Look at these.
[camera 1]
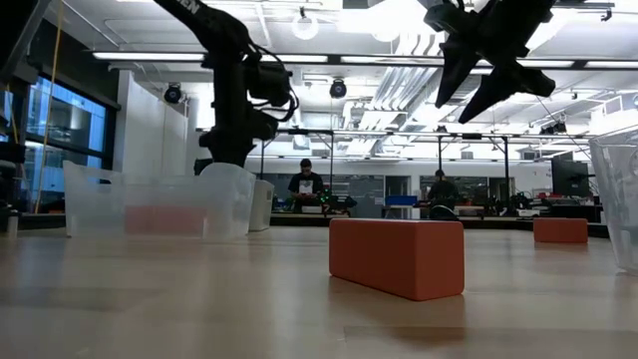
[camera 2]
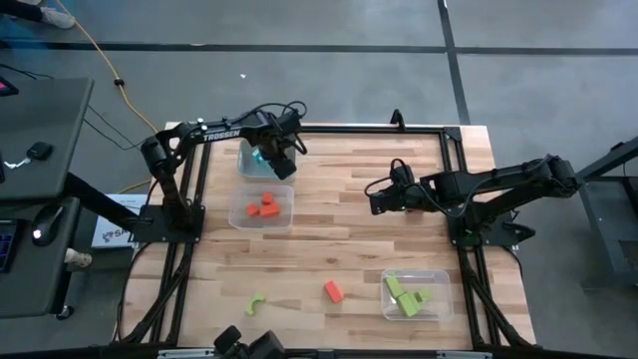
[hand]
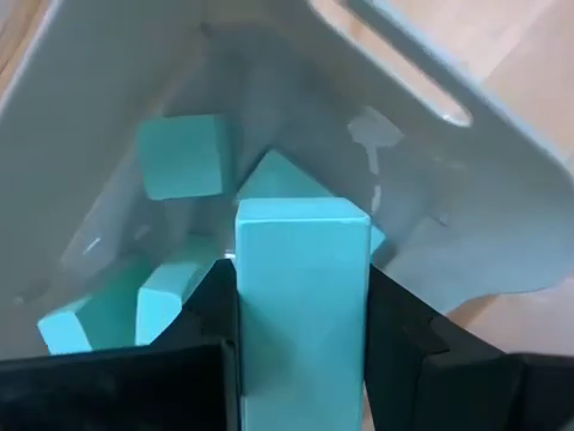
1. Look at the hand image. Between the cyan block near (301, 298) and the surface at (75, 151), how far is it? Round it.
10 cm
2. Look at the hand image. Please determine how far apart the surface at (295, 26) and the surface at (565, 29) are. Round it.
11 cm
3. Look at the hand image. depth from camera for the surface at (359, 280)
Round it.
9 cm
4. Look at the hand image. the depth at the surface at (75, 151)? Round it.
13 cm
